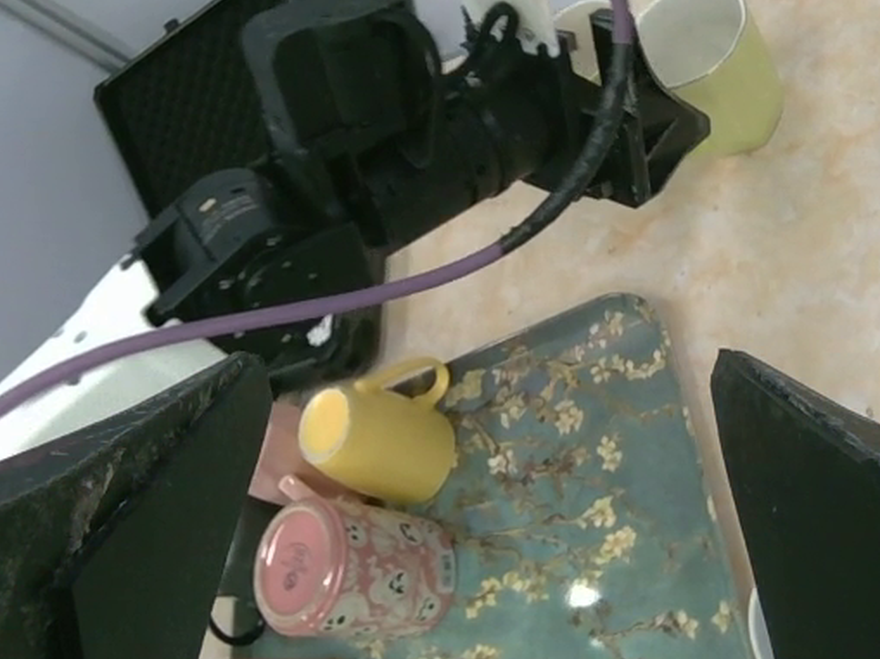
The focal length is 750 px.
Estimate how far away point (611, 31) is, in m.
0.351
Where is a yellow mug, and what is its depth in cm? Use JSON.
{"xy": [376, 435], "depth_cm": 53.7}
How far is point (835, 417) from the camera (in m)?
0.105
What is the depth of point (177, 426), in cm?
10.7
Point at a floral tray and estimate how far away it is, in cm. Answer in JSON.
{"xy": [586, 533], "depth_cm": 50.3}
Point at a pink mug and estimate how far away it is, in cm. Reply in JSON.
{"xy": [336, 568], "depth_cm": 46.6}
